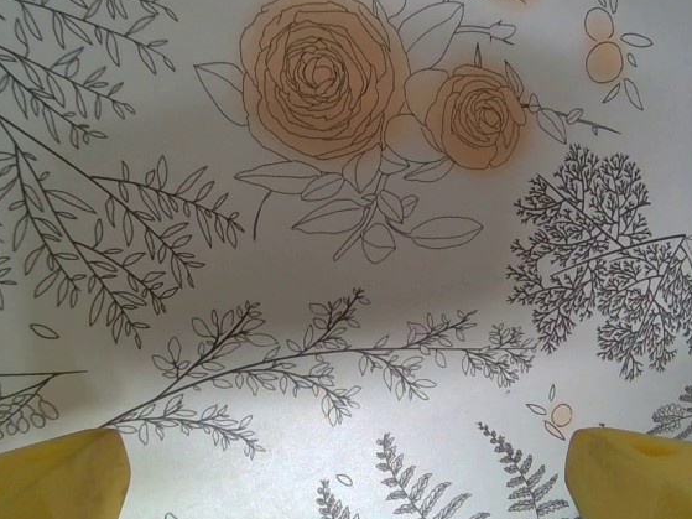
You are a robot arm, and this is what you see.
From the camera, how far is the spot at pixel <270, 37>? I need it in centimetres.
11.0 centimetres
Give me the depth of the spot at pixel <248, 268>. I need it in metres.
0.114 metres
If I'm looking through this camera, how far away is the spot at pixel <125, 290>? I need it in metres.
0.107 metres
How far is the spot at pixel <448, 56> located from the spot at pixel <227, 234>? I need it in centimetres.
7.1 centimetres
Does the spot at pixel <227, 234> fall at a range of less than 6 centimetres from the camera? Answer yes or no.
no
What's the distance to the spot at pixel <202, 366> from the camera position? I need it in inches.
4.5 inches
